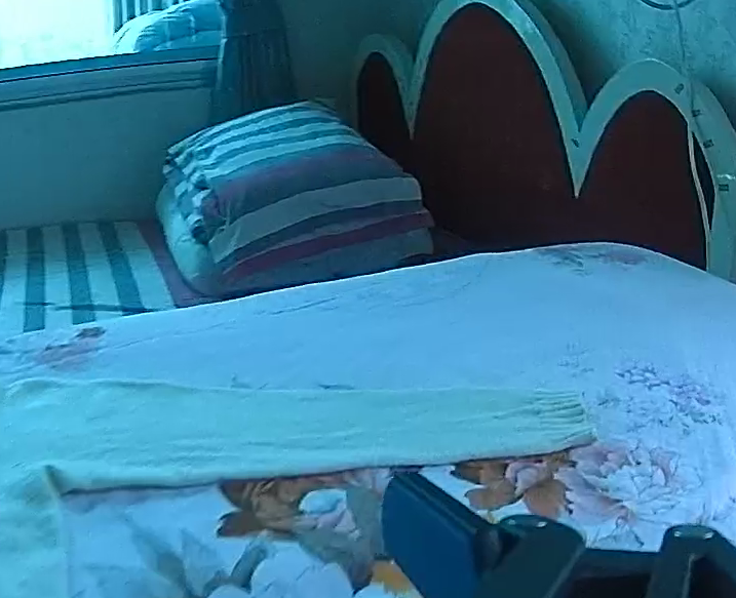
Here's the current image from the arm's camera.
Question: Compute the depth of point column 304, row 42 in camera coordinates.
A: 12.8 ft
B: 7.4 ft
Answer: B

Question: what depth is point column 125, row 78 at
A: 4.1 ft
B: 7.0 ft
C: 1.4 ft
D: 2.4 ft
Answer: B

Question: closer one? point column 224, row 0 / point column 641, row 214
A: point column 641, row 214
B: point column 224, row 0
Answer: A

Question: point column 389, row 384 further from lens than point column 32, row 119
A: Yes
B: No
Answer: B

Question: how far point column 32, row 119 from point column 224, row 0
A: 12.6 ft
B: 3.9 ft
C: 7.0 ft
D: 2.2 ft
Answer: D

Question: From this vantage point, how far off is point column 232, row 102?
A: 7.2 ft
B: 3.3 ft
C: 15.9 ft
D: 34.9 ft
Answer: A

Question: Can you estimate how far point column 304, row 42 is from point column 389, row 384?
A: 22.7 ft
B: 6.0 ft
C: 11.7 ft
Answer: B

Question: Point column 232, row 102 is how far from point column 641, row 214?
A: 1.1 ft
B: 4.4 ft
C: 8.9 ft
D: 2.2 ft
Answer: B

